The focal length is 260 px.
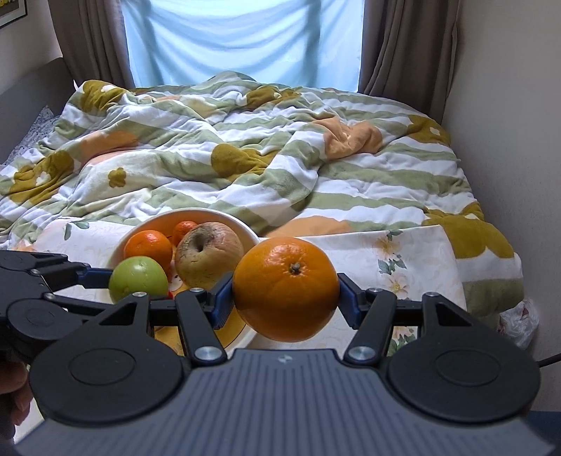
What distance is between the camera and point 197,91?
3.281 ft

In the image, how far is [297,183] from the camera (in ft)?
1.949

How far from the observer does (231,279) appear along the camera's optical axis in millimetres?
122

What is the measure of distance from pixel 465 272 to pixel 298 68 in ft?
4.042

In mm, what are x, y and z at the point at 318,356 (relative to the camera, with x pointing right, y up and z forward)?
(9, -34, 57)

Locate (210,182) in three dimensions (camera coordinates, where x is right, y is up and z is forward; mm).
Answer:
(-189, 86, 659)

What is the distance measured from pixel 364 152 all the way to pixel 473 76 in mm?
618

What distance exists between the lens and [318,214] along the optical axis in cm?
55.9

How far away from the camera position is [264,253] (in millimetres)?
120

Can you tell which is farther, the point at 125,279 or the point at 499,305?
the point at 499,305

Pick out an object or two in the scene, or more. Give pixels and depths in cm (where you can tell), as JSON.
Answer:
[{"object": "rumpled striped blanket", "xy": [245, 157], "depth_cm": 65.2}, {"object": "wall", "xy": [508, 122]}, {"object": "bowl", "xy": [245, 227], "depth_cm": 28.2}]

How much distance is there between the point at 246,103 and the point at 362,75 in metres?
0.616

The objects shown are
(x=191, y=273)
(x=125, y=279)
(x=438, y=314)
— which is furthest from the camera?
(x=191, y=273)

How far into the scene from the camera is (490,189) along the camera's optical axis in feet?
2.297

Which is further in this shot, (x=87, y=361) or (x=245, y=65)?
(x=245, y=65)

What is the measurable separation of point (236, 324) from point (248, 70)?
1339 millimetres

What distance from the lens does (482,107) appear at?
702 mm

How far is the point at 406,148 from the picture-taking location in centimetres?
74.7
